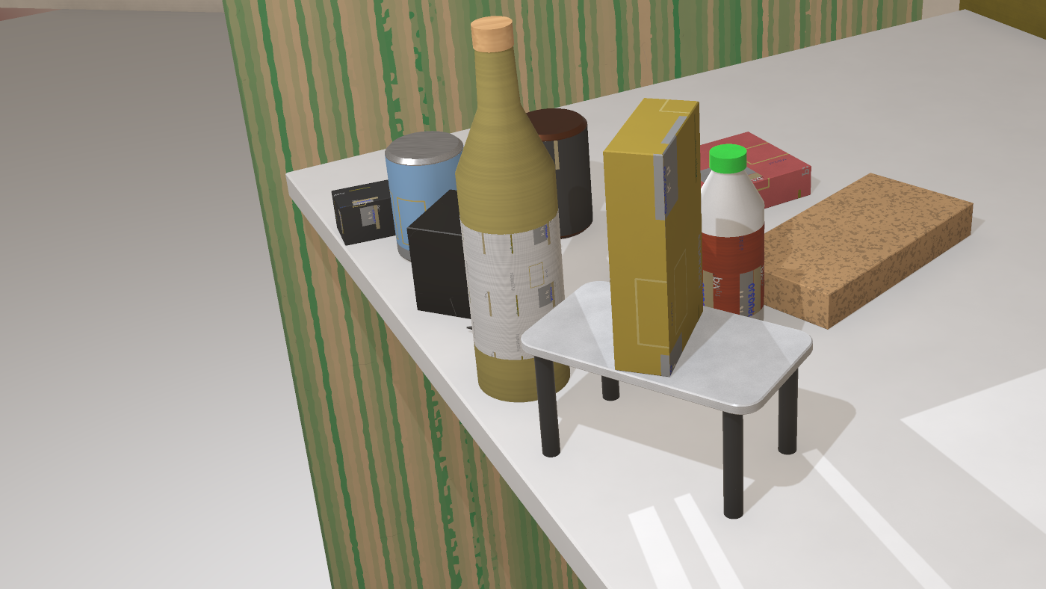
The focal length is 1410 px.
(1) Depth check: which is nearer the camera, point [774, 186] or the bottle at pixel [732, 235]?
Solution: the bottle at pixel [732, 235]
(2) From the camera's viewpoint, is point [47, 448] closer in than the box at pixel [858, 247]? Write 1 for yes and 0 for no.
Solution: 0
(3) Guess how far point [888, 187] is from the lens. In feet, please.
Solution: 4.4 feet
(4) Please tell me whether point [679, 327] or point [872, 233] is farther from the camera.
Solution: point [872, 233]
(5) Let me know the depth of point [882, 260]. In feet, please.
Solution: 4.0 feet
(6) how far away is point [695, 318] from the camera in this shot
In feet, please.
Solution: 3.3 feet
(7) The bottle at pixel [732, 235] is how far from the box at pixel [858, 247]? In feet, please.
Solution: 0.5 feet
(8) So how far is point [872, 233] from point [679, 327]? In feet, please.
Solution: 1.2 feet
